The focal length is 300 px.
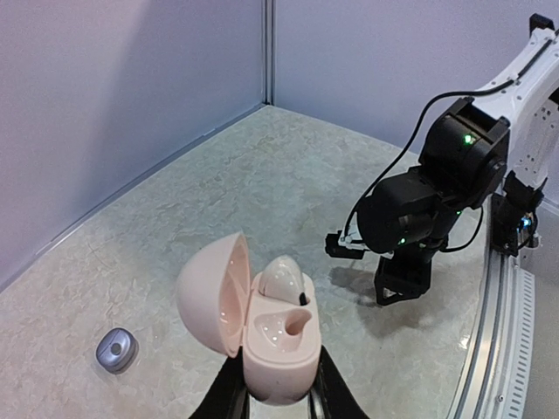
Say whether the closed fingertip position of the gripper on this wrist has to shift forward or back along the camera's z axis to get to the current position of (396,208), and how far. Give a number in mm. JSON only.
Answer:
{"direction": "forward", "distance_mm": 143}

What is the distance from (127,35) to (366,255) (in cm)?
61.4

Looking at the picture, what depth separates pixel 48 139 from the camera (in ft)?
1.385

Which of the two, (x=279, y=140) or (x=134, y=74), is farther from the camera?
(x=279, y=140)

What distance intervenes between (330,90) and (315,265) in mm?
591

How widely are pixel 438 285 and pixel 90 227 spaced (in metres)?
0.650

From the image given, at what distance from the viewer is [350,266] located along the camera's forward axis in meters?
0.466

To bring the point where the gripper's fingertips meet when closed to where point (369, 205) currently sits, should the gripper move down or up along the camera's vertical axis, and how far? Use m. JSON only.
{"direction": "up", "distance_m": 0.053}

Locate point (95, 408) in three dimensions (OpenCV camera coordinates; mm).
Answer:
(-238, 266, 276)

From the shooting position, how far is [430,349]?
1.156 feet

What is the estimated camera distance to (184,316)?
0.224 feet

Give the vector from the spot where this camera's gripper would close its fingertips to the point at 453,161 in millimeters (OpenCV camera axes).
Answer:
(163, -94, 148)

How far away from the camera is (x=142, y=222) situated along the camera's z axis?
0.529 metres

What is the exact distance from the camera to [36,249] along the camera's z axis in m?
0.460

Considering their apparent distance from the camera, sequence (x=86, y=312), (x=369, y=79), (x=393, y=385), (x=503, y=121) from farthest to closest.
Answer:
(x=369, y=79), (x=86, y=312), (x=393, y=385), (x=503, y=121)

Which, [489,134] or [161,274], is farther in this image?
[161,274]

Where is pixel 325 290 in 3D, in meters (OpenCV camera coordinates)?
(0.073, 0.127, 0.432)

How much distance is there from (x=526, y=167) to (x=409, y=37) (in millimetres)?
432

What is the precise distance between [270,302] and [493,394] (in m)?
0.441

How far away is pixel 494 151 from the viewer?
0.705ft

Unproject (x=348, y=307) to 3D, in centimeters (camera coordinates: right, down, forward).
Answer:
(10.5, 14.9, 41.0)

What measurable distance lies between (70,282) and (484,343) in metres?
0.683

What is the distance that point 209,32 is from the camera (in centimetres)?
64.6

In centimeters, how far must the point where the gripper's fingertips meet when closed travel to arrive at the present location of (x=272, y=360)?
3.4

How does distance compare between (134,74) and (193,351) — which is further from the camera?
(134,74)

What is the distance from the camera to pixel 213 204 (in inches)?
22.38

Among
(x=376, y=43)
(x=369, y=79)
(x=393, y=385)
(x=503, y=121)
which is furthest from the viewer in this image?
(x=369, y=79)
